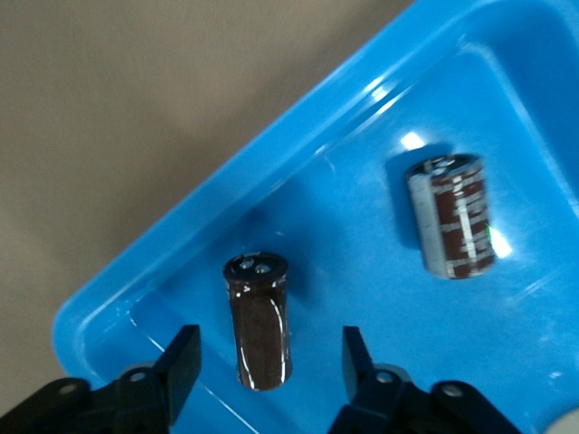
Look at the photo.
Estimate how far from the lens the dark cylindrical capacitor at pixel (260, 318) is. Report lengths in centimeters. Just the number.

15.5

I'm curious how wide the dark cylindrical capacitor at pixel (260, 318) is. Report lengths in centimeters. Just the number.

2.4

Sanity check: how long is the dark cylindrical capacitor at pixel (260, 318) really? Report lengths in centimeters. Just the number.

6.6

